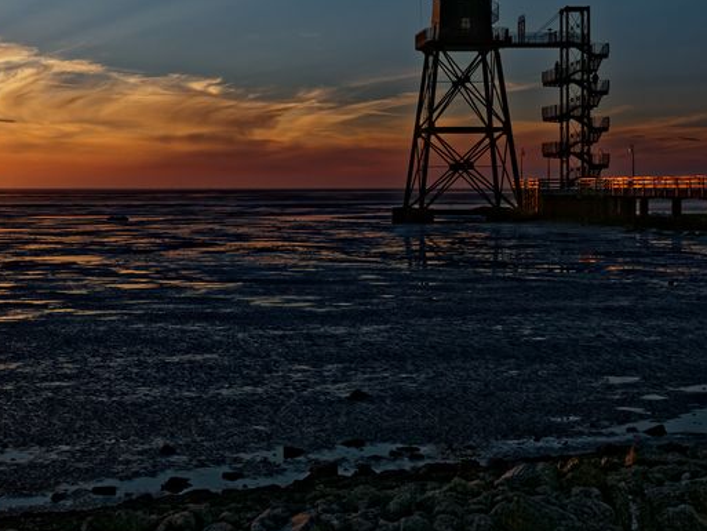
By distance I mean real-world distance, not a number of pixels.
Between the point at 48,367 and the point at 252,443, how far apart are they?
18.7 feet

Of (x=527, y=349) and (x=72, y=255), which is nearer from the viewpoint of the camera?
(x=527, y=349)

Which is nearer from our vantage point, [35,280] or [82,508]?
[82,508]

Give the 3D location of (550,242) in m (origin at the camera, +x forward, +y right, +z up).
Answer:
(50.78, 10.42, 1.33)

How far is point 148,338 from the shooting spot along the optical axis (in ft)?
59.0

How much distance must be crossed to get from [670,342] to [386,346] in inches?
213

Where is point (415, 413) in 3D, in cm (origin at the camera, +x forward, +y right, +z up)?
(1246, 79, -193)

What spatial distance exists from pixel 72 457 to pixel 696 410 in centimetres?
817

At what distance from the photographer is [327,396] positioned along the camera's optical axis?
13304mm

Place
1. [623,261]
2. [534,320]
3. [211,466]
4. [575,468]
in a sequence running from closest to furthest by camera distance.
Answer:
[575,468], [211,466], [534,320], [623,261]

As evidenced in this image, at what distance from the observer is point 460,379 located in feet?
47.9

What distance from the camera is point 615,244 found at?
4857 centimetres

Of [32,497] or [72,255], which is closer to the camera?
[32,497]

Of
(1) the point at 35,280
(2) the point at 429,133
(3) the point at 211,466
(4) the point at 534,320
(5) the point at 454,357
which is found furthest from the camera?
(2) the point at 429,133

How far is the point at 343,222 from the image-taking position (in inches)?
3162

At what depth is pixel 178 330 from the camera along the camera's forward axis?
19092 mm

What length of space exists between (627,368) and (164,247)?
3346 cm

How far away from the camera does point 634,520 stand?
7165mm

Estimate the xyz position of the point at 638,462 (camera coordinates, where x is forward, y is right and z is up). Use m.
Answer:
(9.13, 2.62, -1.82)

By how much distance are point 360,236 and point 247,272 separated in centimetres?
2519

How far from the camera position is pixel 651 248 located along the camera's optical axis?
4566cm

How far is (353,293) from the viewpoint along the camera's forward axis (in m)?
26.4

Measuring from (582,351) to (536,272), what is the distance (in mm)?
15823
